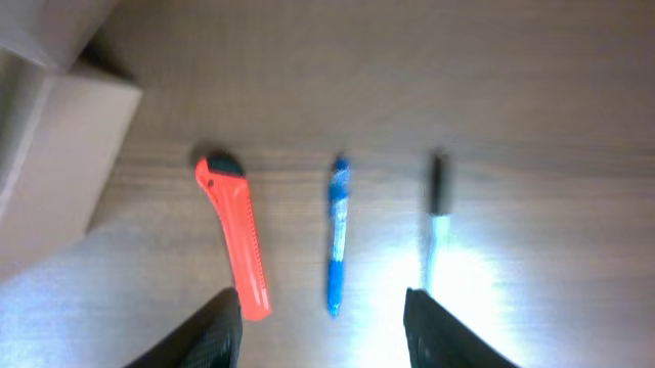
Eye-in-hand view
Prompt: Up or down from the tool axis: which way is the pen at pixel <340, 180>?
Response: down

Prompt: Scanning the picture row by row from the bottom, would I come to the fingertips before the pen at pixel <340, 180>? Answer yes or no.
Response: yes

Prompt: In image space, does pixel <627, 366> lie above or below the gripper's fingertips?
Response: below

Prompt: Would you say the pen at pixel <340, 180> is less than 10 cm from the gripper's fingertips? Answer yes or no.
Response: no

